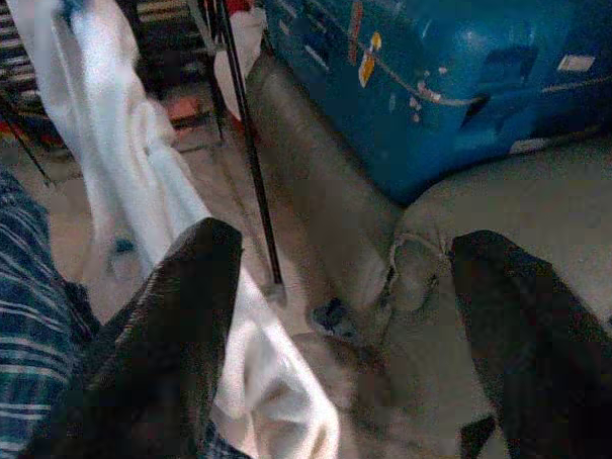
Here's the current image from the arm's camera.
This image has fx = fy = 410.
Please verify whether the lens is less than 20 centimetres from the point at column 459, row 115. no
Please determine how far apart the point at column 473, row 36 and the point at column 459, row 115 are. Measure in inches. roughly 2.9 inches
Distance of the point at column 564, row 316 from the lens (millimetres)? roughly 64 millimetres
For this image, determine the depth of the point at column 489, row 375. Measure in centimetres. roughly 8.0 centimetres
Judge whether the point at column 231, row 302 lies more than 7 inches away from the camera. no
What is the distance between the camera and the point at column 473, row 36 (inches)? roughly 14.3 inches
